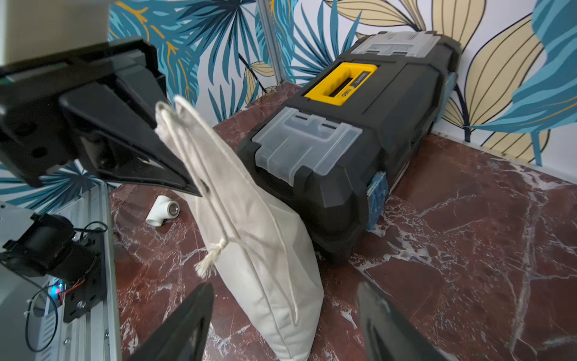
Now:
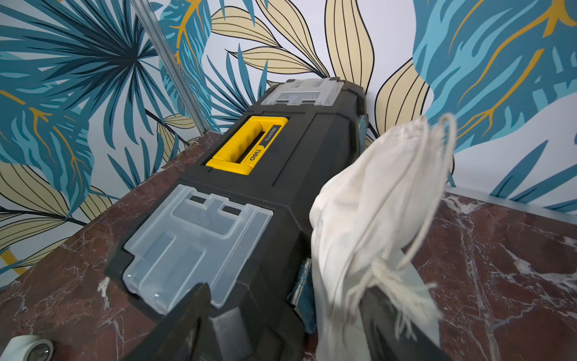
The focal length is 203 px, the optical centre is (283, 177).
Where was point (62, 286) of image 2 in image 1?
hidden
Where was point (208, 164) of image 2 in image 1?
[306, 96]
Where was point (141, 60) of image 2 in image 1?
[242, 6]
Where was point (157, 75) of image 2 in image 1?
[252, 22]
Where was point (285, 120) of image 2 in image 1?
[375, 67]
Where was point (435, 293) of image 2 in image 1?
[481, 242]
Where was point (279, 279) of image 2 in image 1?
[362, 171]
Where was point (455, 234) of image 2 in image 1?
[521, 204]
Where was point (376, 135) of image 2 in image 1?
[461, 100]
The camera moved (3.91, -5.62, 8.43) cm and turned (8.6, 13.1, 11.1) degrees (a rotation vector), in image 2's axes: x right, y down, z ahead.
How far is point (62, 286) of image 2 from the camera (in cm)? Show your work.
Same point in image 1: hidden, so can't triangulate
Depth by eye ≈ 40.6 cm
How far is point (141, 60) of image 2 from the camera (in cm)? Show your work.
Same point in image 1: (242, 6)
Lens distortion: small, but non-square pixels can throw off triangulation
Depth by eye ≈ 59.7 cm
